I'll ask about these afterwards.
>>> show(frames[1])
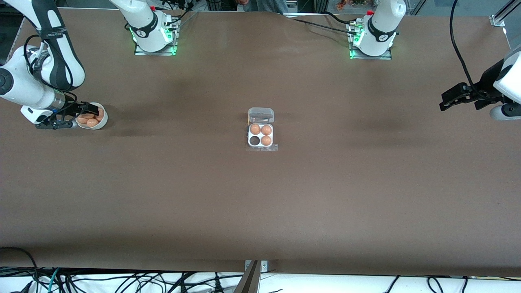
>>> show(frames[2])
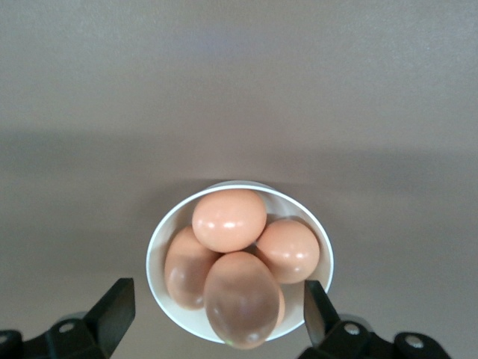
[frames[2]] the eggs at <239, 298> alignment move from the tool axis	right by 1 centimeter, then down by 0 centimeters
